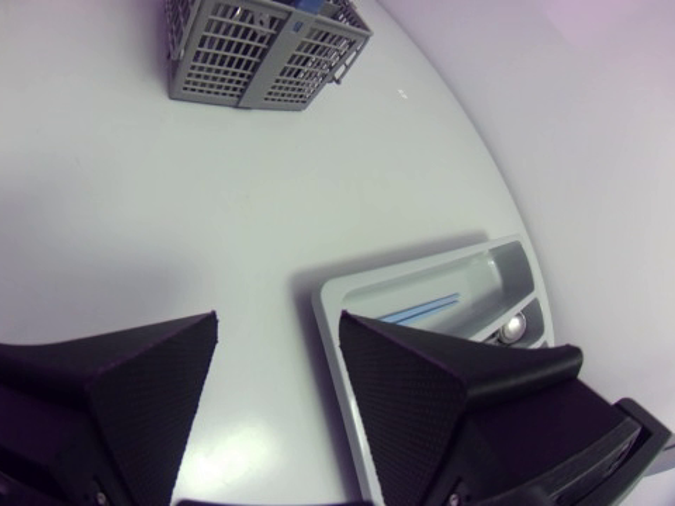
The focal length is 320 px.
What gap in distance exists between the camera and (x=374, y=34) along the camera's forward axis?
54.6 centimetres

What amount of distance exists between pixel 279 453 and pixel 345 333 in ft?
0.449

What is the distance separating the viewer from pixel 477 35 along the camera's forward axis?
0.568m

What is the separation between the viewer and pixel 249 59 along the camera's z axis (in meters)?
0.217

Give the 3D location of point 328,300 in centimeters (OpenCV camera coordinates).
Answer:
(-0.6, 3.1, 21.1)

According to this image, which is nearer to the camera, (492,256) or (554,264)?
(492,256)

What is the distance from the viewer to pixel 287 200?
10.32 inches

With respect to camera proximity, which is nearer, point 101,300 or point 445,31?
point 101,300

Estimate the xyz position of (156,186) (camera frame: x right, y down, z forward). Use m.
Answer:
(-0.127, -0.047, 0.197)

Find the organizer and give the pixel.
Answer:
(409, 281)

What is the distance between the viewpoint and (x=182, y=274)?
0.190 meters

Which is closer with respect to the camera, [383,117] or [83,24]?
[83,24]

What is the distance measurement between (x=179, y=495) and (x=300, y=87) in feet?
1.126

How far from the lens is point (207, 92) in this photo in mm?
235

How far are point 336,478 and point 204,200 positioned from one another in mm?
237

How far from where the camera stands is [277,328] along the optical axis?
0.718ft

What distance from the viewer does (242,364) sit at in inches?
7.67

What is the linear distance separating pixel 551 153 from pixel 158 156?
70.0 cm
